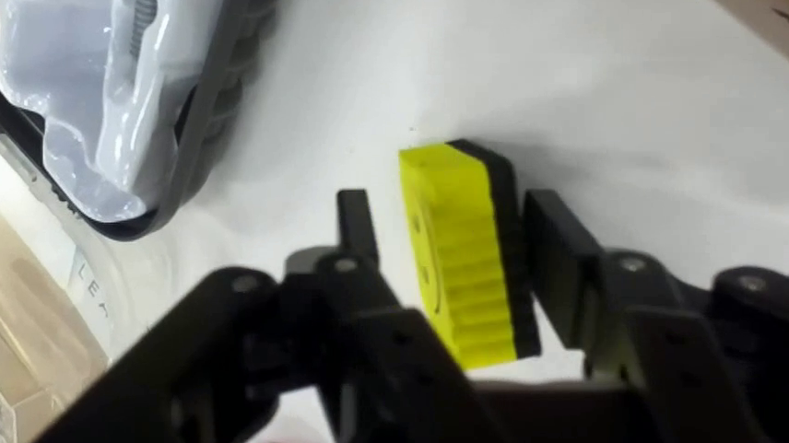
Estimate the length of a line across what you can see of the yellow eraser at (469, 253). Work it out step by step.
True size ≈ 6.0 cm
Edges: (450, 143), (489, 367)
Size in the image = √((489 - 450)² + (367 - 143)²) = 227 px
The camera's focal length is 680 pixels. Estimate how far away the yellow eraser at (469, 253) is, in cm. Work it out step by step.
Depth = focal length · true size / size in the image = 680 · 6.0 / 227 = 18.0 cm
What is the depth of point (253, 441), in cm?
30.0
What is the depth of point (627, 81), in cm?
16.4
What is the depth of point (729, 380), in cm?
8.9
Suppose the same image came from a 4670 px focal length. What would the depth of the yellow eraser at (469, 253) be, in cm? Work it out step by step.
Depth = focal length · true size / size in the image = 4670 · 6.0 / 227 = 123.4 cm
